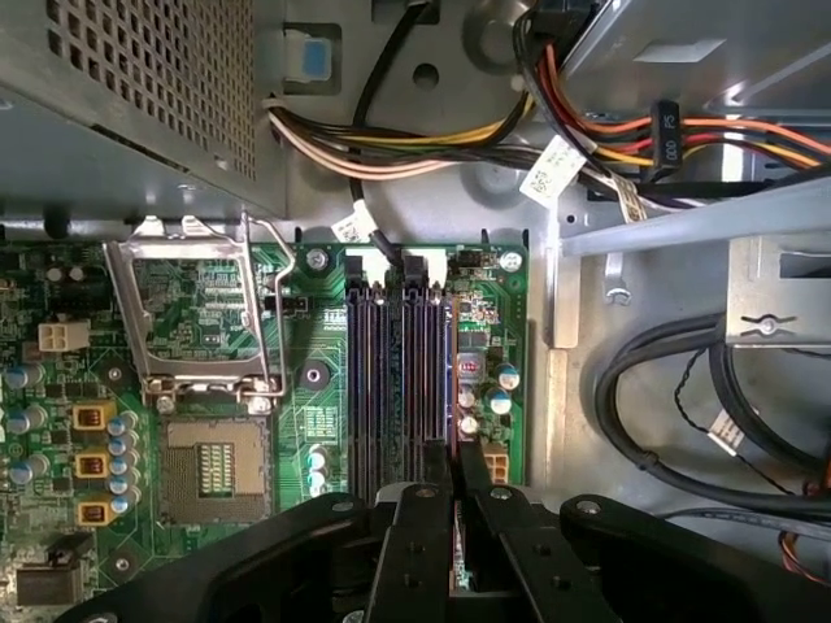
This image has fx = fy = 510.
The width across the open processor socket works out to 40 millimetres.
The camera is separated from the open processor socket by 195 millimetres.
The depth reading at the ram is 190 millimetres.
